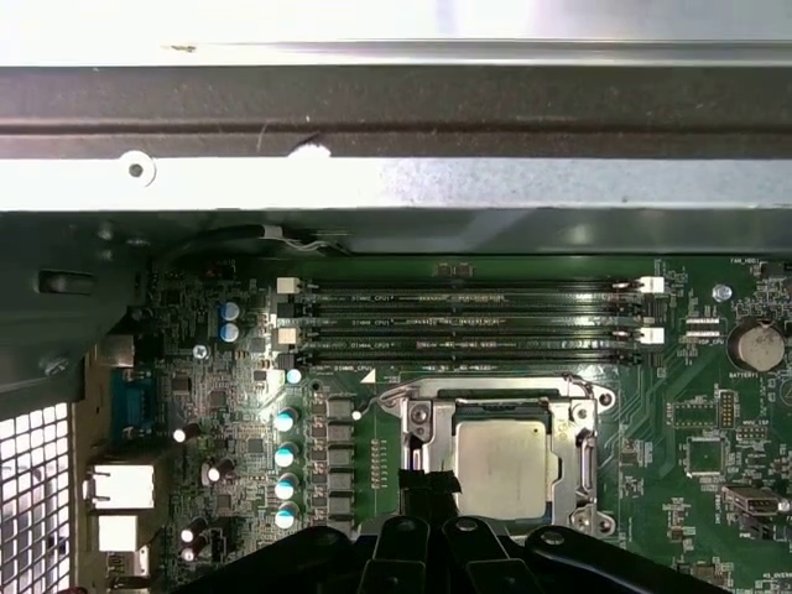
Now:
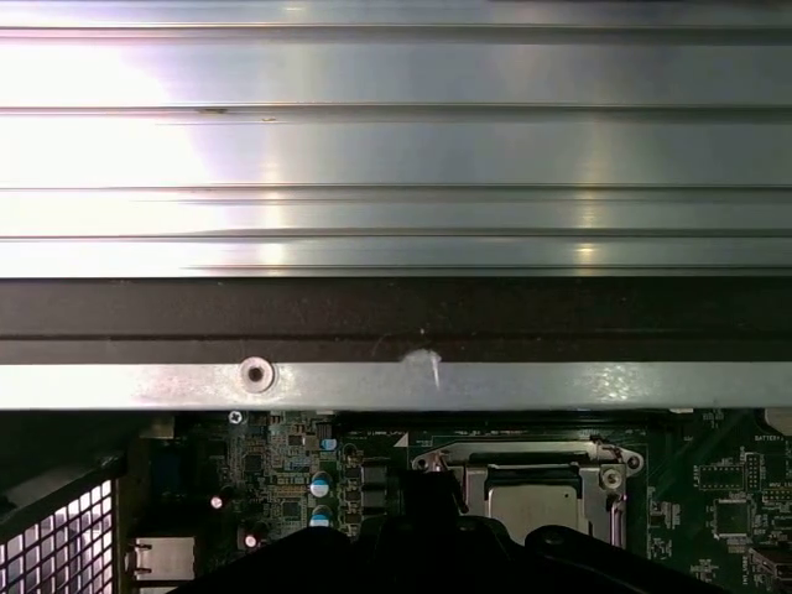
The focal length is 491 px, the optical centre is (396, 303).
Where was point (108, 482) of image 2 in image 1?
[63, 404]
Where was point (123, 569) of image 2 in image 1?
[80, 496]
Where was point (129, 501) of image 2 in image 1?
[87, 429]
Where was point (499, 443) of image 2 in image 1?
[467, 379]
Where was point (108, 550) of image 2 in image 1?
[63, 474]
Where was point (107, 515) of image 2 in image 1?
[62, 438]
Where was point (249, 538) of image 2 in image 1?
[212, 472]
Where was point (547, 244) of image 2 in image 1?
hidden
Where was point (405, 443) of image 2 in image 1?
[372, 379]
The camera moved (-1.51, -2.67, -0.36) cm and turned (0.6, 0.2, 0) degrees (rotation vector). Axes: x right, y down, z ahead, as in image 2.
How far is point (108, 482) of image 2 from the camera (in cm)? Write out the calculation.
Match in image 1: (63, 404)
Lens distortion: small
Corrected for the turn = (63, 404) rotated by (-0.6, -0.2, 0) degrees = (60, 410)
Shift in y = 410 - 482 = -72 px
Pixels from centre = 410 - 303 = 107 px
Depth = (focal length × move down - pixels from centre × move ahead) / shift = (491 × (-2.67) - 107 × (-0.36)) / (-72) = (-1310.97 - (-38.52)) / (-72) = -1272.45 / (-72) = 17.7 cm
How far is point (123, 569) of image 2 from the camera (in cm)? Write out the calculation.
Match in image 1: (80, 496)
Lens distortion: small
Corrected for the turn = (80, 496) rotated by (-0.6, -0.2, 0) degrees = (76, 502)
Shift in y = 502 - 569 = -67 px
Pixels from centre = 502 - 303 = 199 px
Depth = (focal length × move down - pixels from centre × move ahead) / shift = (491 × (-2.67) - 199 × (-0.36)) / (-67) = (-1310.97 - (-71.64)) / (-67) = -1239.33 / (-67) = 18.5 cm
